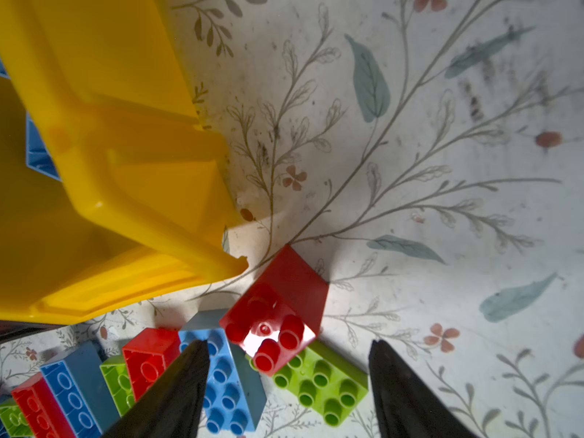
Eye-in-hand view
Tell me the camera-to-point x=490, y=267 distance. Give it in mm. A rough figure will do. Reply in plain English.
Maybe 110 mm.
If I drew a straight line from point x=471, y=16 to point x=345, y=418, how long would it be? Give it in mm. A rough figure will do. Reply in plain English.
About 195 mm, straight-line.
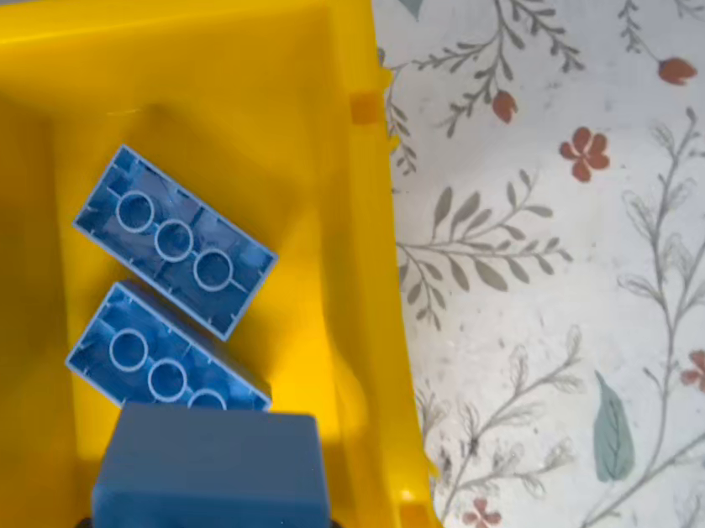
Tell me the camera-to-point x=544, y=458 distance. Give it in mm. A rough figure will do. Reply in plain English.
Maybe 224 mm.
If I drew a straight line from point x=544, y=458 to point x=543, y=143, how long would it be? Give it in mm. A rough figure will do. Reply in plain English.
About 104 mm, straight-line.
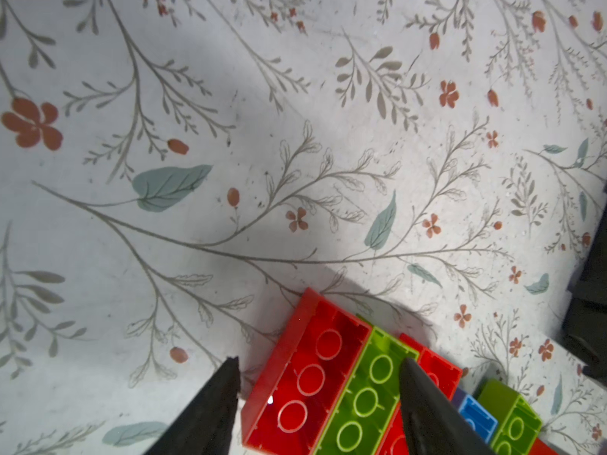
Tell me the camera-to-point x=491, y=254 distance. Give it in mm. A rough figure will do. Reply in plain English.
Maybe 171 mm.
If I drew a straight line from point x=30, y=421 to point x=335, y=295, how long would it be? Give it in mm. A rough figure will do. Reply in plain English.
About 133 mm, straight-line.
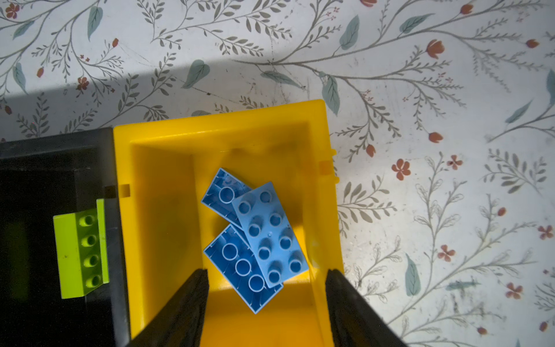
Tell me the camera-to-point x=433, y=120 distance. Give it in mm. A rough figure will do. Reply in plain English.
Maybe 177 mm.
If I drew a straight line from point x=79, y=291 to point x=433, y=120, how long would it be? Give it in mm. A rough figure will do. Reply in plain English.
About 333 mm, straight-line.
